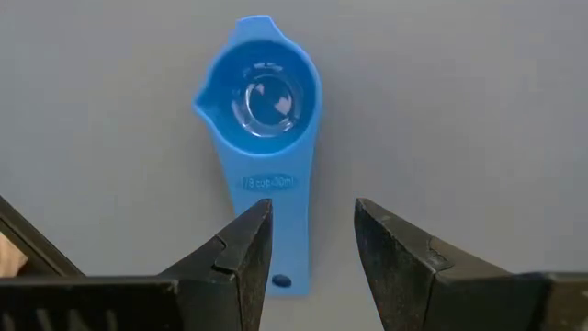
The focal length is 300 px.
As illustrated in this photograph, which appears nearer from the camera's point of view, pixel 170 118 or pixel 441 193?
pixel 441 193

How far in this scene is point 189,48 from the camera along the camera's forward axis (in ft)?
0.519

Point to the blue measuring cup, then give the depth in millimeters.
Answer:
(264, 99), 144 millimeters

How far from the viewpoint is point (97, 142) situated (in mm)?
179

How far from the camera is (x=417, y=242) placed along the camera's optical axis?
7.2cm

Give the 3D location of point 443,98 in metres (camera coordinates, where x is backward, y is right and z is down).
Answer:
(-0.138, 0.070, -0.032)

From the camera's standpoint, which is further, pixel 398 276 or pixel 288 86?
pixel 288 86

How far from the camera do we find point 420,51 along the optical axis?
0.137 m

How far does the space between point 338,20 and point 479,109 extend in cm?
7.7

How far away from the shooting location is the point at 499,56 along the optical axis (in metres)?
0.131

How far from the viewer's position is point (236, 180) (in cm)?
13.9

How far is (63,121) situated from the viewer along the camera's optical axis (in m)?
0.181

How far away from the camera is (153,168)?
0.571 feet

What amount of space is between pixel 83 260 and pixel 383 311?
199mm

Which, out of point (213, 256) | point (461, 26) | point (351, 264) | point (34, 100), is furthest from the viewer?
point (34, 100)

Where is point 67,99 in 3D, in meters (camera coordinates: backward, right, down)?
(-0.178, -0.136, -0.040)

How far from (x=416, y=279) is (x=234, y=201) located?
9.5cm

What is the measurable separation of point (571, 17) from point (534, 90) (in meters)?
0.031
